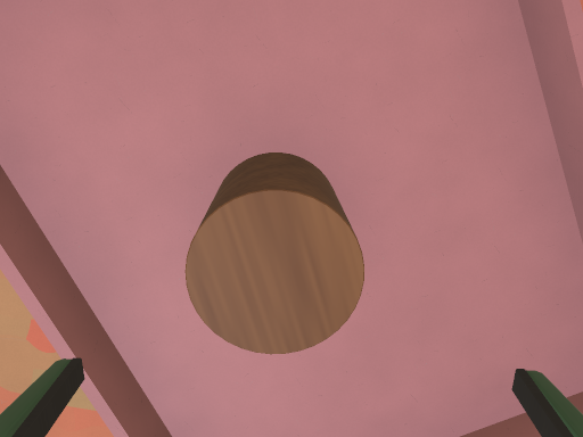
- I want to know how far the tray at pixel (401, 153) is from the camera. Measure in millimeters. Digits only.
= 211
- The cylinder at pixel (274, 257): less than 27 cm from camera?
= Yes.
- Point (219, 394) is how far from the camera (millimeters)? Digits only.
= 245
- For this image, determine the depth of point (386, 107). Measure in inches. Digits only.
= 8.1
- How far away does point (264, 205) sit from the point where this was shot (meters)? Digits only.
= 0.143
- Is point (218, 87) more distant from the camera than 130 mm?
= Yes.
